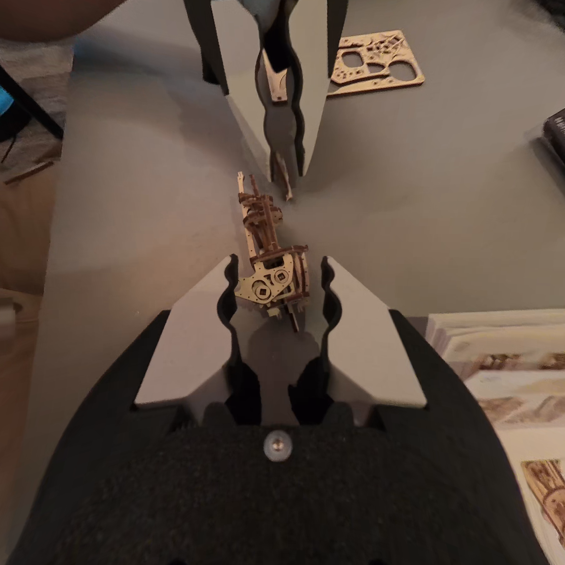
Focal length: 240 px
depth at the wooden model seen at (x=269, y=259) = 156 millimetres
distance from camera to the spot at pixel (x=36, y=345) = 182 millimetres
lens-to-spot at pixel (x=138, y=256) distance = 204 millimetres
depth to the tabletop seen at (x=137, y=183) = 229 millimetres
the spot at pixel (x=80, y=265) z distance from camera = 203 millimetres
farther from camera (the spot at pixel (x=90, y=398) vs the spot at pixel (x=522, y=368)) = the spot at pixel (x=522, y=368)
